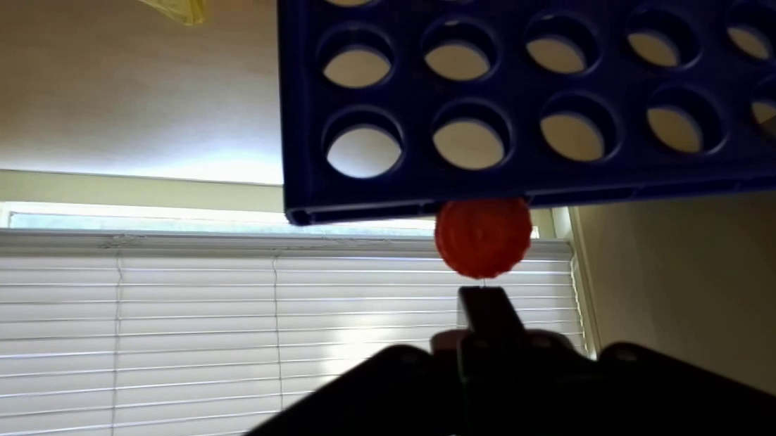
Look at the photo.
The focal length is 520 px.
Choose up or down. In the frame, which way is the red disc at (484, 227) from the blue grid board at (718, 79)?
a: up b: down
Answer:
b
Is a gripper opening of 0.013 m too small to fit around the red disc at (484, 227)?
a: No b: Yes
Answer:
b
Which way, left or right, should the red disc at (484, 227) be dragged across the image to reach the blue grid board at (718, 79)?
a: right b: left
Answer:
a
